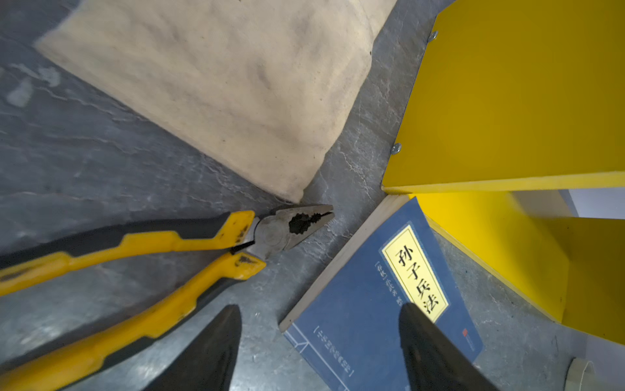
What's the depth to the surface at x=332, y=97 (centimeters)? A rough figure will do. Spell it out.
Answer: fifteen centimetres
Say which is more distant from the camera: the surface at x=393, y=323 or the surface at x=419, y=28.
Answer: the surface at x=419, y=28
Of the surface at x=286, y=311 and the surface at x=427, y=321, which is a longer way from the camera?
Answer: the surface at x=286, y=311
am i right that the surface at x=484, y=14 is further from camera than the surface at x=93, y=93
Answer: yep
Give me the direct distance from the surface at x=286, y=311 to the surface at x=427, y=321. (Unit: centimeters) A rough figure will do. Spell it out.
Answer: nine centimetres
